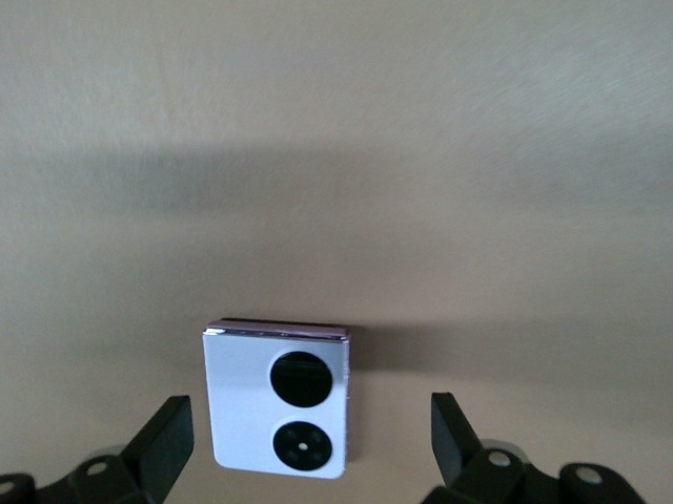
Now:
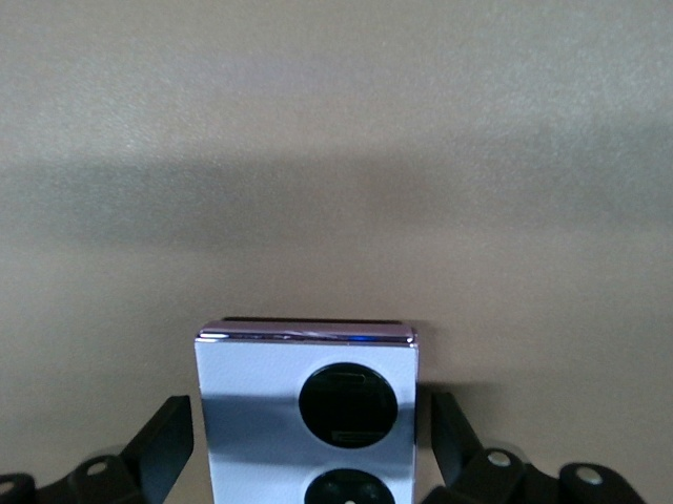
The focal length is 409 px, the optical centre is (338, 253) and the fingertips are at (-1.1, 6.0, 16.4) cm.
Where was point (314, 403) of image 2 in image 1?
[279, 376]
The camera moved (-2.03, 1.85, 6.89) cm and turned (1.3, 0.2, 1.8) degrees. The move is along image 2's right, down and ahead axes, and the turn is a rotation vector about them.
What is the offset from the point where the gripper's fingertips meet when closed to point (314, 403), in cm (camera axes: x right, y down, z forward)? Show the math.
In image 1: (279, 376)
Lens distortion: small
With the camera's turn undone = (279, 376) rotated by (-1.3, -0.2, -1.8) degrees = (281, 388)
Parallax in x = 281 − 314 = -33 px
Pixels from centre = 281 − 338 = -57 px
Depth = (focal length × move right − pixels from centre × move ahead) ÷ parallax = (409 × (-2.03) − (-57) × 6.89) ÷ (-33) = (-830.27 − (-392.73)) ÷ (-33) = -437.54 ÷ (-33) = 13.3 cm
Right of the camera = (x − centre x) × depth ÷ focal length = (314 − 338) × 13.3 ÷ 409 = -0.8 cm
Down from the camera = (y − centre y) × depth ÷ focal length = (403 − 253) × 13.3 ÷ 409 = 4.9 cm
Offset = (right, down, depth) − fingertips = (-0.8, 4.9, 13.3) − (-1.1, 6.0, 16.4) = (0.3, -1.1, -3.1) cm
Between the fingers? maybe
